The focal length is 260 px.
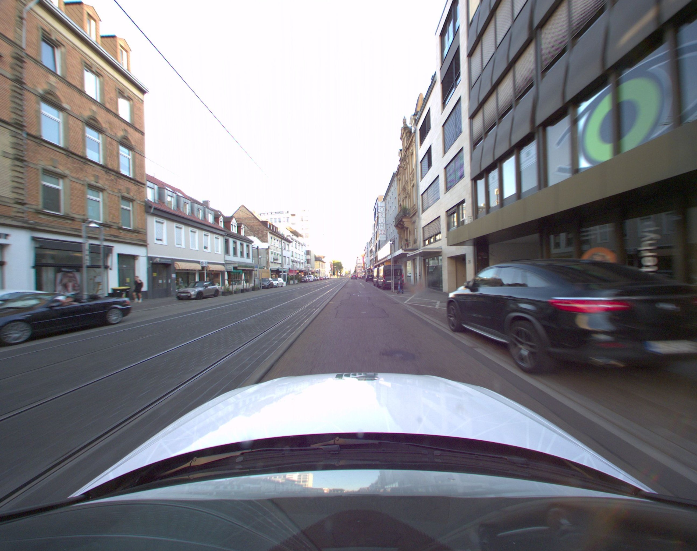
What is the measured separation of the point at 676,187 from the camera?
5085mm

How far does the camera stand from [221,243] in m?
32.4

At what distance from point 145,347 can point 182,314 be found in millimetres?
6147

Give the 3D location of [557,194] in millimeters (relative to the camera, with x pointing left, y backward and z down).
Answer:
(-5295, -6769, -2034)

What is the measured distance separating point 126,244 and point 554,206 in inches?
969

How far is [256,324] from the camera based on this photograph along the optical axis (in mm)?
8013

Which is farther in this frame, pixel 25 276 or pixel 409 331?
pixel 25 276

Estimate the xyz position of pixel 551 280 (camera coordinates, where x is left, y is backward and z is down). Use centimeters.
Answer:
(-276, -364, 9)

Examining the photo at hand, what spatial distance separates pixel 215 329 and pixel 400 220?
27048 mm

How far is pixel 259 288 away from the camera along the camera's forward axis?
34218mm

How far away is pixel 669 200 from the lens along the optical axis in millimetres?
5568

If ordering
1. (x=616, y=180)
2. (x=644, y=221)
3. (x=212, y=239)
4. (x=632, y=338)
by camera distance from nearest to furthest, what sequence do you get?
1. (x=632, y=338)
2. (x=616, y=180)
3. (x=644, y=221)
4. (x=212, y=239)

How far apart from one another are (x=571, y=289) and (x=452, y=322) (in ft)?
12.3

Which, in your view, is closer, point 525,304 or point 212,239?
point 525,304

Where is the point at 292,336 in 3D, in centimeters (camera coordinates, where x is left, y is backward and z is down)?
(146, -628, 148)

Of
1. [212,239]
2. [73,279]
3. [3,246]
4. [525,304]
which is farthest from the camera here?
[212,239]

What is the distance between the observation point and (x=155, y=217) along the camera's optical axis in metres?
21.7

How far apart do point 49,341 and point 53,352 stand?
1.73 metres

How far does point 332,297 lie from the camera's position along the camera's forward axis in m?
17.1

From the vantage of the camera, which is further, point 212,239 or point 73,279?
point 212,239

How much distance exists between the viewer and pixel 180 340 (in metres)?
6.14

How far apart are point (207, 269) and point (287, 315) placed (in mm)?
23263

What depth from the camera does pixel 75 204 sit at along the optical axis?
15.4 meters
